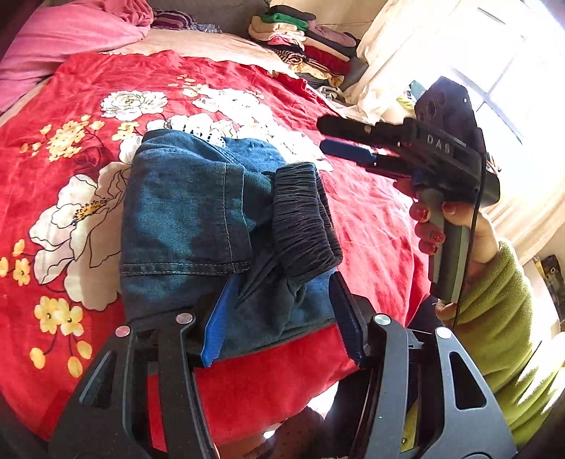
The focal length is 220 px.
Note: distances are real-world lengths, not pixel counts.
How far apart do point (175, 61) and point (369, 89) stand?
1514 mm

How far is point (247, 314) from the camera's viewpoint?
0.132 meters

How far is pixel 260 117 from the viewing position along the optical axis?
1.168 feet

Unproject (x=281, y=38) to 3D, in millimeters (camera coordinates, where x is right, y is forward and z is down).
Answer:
(-2, 1221, -1439)

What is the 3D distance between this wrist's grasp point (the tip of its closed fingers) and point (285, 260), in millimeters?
14

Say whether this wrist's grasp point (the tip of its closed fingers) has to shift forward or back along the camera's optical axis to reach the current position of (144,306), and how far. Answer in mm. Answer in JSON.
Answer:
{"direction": "back", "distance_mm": 33}

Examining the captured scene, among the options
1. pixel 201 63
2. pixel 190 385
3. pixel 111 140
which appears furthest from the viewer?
pixel 201 63

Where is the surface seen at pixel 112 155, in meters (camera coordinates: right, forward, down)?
(-0.183, 0.173, -0.075)

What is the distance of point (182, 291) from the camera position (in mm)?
110

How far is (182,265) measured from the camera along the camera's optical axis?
0.383 feet

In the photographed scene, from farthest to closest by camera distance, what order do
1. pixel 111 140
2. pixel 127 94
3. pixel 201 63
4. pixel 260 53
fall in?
1. pixel 260 53
2. pixel 201 63
3. pixel 127 94
4. pixel 111 140

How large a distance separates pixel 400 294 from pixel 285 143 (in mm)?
284

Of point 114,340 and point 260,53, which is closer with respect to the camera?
point 114,340

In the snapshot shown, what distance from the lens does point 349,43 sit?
1423 millimetres

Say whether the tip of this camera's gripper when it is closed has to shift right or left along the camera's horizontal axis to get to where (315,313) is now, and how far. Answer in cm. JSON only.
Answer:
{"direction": "right", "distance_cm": 2.6}

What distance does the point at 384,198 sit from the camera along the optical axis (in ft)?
1.205

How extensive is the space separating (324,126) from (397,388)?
16.1 cm

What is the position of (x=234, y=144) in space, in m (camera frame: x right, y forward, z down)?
(-0.055, 0.235, -0.093)

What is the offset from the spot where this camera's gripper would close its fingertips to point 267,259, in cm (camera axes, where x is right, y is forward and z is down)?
(-0.9, 0.9, -1.3)

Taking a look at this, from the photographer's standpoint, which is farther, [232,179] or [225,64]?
[225,64]

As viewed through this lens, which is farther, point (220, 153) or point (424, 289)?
point (424, 289)

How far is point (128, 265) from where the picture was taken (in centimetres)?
10.5

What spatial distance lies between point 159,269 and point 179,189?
56 millimetres

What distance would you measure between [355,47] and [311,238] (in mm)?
2253

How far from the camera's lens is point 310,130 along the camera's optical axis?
1.398 ft

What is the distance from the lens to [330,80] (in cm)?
158.5

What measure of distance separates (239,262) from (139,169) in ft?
0.332
